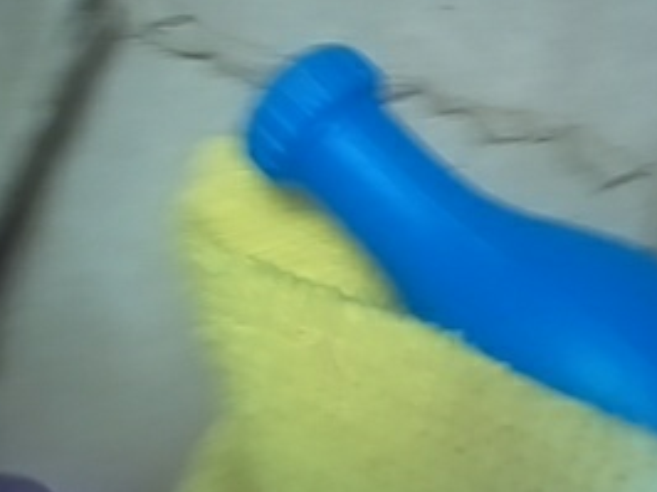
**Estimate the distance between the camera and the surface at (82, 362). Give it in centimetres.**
10.3 centimetres

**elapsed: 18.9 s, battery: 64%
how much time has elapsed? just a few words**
18.9 s

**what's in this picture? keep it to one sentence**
a smooth blue plastic object with a ridged end lies on a yellow cloth, on a pale surface with cracks and a dark line.

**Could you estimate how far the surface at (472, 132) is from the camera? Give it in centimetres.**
10.2 centimetres

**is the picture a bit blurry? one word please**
yes

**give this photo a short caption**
blue plastic object on yellow cloth

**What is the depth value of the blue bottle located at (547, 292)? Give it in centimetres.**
7.7 centimetres

